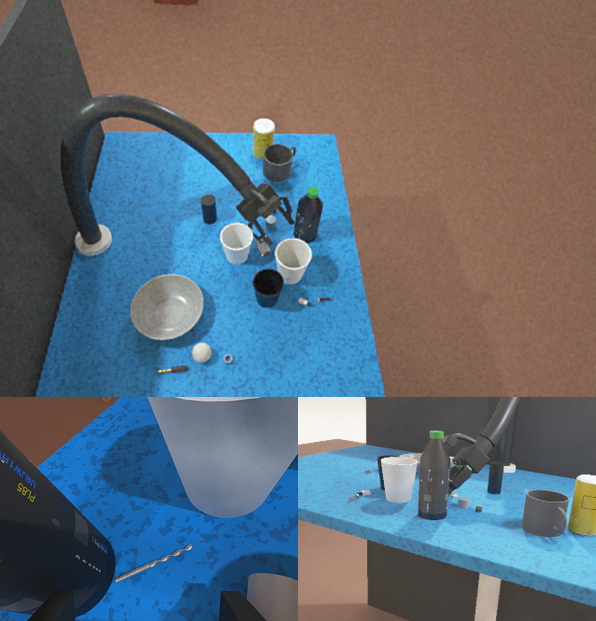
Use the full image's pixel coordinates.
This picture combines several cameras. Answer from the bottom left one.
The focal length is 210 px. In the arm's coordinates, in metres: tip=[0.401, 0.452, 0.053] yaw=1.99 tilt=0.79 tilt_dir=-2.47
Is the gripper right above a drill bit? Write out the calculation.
Drill bit: at (151, 565)
Where the gripper would land if lowered straight down: (159, 614)
Offset right in the picture: about -0.004 m
Offset up in the picture: about 0.031 m
Picture right, in the arm's axes = (cos(yaw), sin(yaw)) = (cos(1.99), sin(1.99)) = (-0.407, 0.913)
Picture up, in the arm's axes = (-sin(yaw), cos(yaw)) = (-0.913, -0.407)
Move = offset right * picture right + offset up * picture up = -0.004 * (-0.407, 0.913) + 0.031 * (-0.913, -0.407) = (-0.027, -0.016) m
Goal = tip + move = (0.401, 0.452) + (-0.027, -0.016) = (0.374, 0.436) m
Distance to move = sqrt((-0.027)^2 + (-0.016)^2) = 0.031 m
Lined up (within 0.02 m)? 0.031 >= 0.02, so no
